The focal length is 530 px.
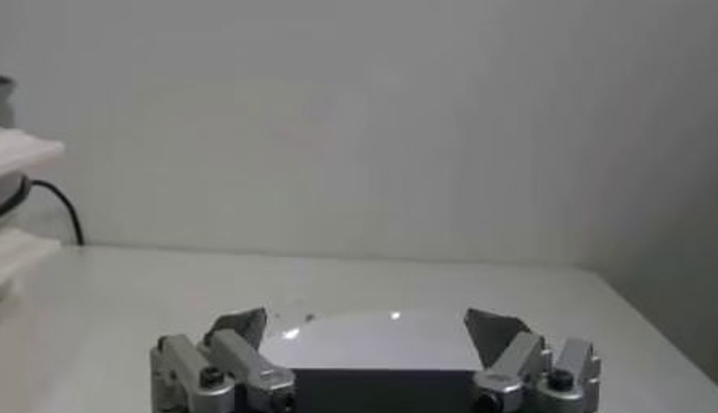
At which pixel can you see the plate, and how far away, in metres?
(354, 331), 0.445 metres

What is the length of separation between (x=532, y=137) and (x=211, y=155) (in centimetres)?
37.7

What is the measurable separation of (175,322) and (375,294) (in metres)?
0.204

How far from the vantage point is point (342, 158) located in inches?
24.42

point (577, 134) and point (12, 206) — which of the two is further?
point (577, 134)

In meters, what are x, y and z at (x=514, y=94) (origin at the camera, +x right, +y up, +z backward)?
(0.176, 0.127, -0.598)

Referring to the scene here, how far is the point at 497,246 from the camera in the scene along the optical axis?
658 mm

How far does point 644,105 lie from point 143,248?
0.621m

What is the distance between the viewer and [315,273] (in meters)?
0.607

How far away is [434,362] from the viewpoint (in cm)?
44.4

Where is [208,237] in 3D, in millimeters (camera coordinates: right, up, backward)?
(-189, -38, -651)

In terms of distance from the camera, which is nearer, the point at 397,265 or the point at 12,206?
the point at 12,206

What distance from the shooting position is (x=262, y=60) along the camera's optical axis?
1.908 ft

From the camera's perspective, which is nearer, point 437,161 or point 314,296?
point 314,296

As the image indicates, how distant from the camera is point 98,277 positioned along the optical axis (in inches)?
22.27

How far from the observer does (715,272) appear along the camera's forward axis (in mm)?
671

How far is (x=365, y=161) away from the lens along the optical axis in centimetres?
62.2

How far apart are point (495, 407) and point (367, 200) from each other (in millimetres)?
497
